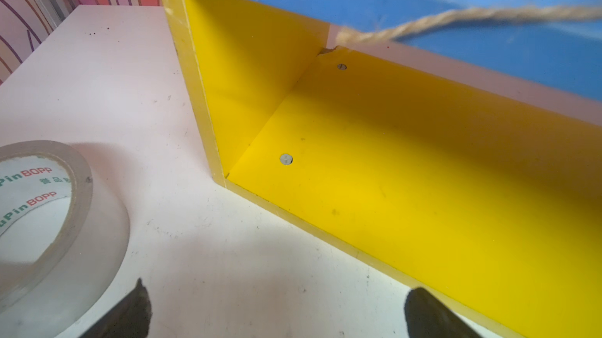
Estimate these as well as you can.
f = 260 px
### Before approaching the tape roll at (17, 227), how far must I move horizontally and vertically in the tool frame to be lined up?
The gripper should go 172 mm left and 30 mm down.

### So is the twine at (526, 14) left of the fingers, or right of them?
Right, no doubt.

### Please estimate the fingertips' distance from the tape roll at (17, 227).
188 mm.

